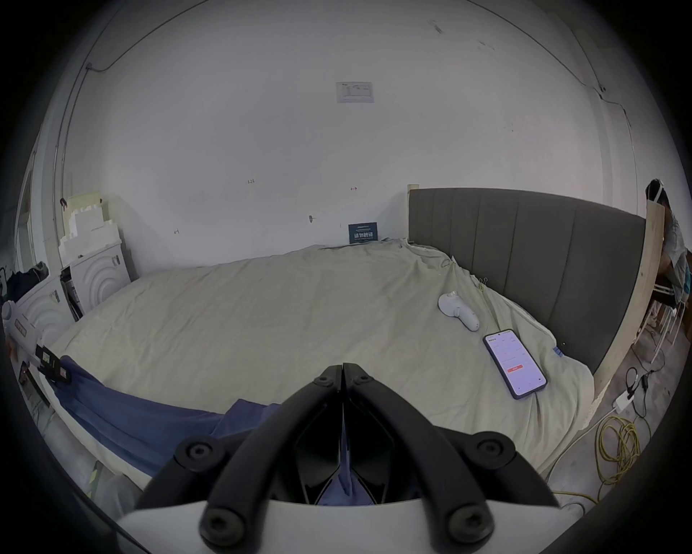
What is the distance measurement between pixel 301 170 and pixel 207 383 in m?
1.123

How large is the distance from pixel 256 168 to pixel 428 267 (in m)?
1.080

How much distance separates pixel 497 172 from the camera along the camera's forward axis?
1.132 meters

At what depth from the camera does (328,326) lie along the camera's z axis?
1.531ft

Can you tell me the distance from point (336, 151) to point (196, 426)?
1.293 meters

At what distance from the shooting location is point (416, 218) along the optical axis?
1004 millimetres

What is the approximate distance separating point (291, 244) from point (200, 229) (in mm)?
644

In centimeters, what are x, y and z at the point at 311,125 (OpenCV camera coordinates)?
(-20.2, -88.4, 97.0)

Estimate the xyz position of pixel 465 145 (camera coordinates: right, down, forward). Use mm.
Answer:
(815, -900, 1059)

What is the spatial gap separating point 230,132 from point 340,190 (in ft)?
2.639

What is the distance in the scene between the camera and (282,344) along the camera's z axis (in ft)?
1.384

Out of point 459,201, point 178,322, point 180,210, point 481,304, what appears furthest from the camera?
point 180,210

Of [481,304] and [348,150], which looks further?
[348,150]

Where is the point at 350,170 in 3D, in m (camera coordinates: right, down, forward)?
(0.022, -0.623, 1.096)

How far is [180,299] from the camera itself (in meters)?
0.647

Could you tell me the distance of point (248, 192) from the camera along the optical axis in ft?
3.529

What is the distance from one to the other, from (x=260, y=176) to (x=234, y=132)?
0.352 meters

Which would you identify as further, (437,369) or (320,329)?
(320,329)

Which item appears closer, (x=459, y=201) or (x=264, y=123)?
(x=459, y=201)

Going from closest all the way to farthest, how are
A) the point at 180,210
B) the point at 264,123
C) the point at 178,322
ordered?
the point at 178,322 → the point at 264,123 → the point at 180,210

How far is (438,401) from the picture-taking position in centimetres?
26.2

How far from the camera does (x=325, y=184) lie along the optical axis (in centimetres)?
111.3

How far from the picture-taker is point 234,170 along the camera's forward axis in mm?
1013
